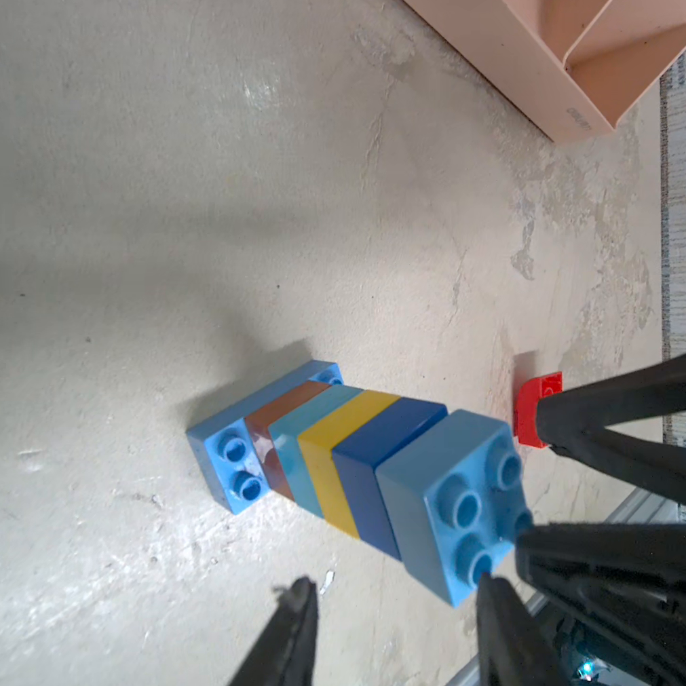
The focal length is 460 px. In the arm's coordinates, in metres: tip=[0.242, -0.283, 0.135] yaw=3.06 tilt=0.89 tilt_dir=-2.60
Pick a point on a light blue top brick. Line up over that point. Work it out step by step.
Light blue top brick: pixel (450, 505)
Where the gripper would land: (198, 486)
Error right in the picture ≈ 0.012 m
Error up in the picture ≈ 0.017 m (as if seen from straight overhead; perspective puts the point's pixel below the landing spot)
Picture right, in the arm's axes = (cos(yaw), sin(yaw)) = (cos(3.06), sin(3.06)) = (-0.997, 0.082)
Picture up, in the arm's axes = (-sin(yaw), cos(yaw)) = (-0.082, -0.997)
Move = error right × picture right + error up × picture up = 0.012 × (-0.997, 0.082) + 0.017 × (-0.082, -0.997) = (-0.013, -0.016) m
New position = tip + move = (0.242, -0.283) + (-0.013, -0.016) = (0.229, -0.299) m
Length of the move = √((-0.013)² + (-0.016)²) = 0.021 m
Lined up to begin with (within 0.02 m)? 0.021 ≥ 0.02, so no
